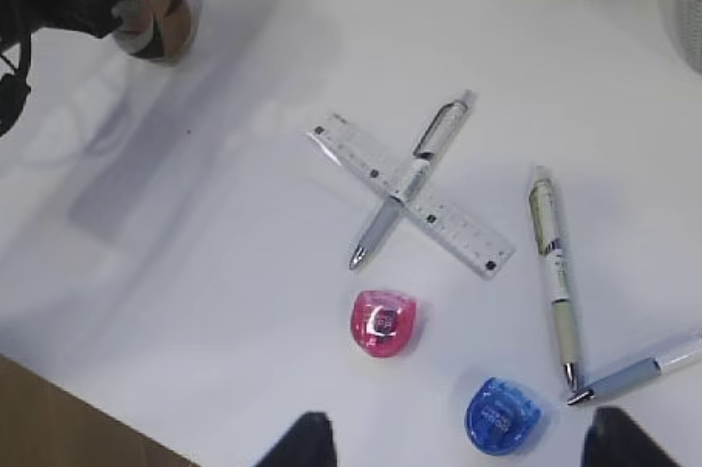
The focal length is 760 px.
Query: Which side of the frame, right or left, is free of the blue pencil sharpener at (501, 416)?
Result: left
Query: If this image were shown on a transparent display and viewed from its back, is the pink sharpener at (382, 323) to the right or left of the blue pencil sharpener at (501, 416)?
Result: right
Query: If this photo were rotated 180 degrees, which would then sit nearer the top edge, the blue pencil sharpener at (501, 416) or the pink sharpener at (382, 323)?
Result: the blue pencil sharpener
